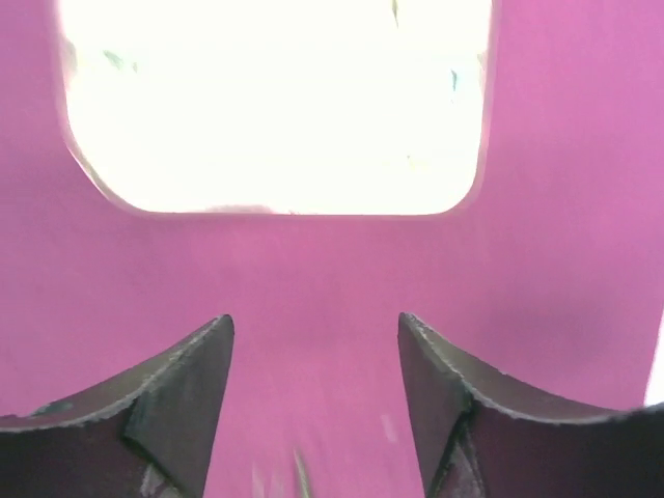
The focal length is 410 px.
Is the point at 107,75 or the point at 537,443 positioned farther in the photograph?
the point at 107,75

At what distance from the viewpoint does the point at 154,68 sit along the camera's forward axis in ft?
0.76

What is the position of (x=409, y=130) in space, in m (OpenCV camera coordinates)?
(0.046, -0.080, 0.266)

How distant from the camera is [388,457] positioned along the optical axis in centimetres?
31.9

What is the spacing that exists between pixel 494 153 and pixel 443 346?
0.698 feet

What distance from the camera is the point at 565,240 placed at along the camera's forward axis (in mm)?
307

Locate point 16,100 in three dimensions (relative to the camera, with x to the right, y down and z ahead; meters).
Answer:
(-0.179, -0.084, 0.222)

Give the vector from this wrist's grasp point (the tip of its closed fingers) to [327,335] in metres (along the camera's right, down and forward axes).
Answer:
(0.000, 0.035, 0.139)

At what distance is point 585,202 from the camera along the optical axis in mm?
303

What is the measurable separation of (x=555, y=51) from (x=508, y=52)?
3.6 cm

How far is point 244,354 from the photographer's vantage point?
0.28m

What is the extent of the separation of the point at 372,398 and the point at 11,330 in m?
0.24

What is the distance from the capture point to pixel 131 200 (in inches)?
9.60

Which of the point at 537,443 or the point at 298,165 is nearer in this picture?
the point at 537,443

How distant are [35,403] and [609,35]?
18.07 inches

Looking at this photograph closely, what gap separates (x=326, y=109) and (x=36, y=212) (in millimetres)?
183

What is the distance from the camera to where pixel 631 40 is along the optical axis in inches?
11.14

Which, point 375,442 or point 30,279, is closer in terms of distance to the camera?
point 30,279

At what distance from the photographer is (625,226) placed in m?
0.32

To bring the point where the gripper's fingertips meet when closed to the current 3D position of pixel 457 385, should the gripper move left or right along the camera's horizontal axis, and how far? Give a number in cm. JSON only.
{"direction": "right", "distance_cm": 3.2}

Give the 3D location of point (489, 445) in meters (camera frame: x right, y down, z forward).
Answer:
(0.025, 0.032, 0.066)

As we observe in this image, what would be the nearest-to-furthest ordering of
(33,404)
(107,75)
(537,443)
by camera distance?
(537,443) → (107,75) → (33,404)

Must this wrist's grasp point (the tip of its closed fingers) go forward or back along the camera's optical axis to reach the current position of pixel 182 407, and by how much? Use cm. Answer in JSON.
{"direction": "back", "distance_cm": 5.3}

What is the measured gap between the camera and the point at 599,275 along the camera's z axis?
32.0cm

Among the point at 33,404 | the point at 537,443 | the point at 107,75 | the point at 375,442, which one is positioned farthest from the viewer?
the point at 375,442

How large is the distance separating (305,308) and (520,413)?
0.736 ft

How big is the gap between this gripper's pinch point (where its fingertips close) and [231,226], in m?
0.13
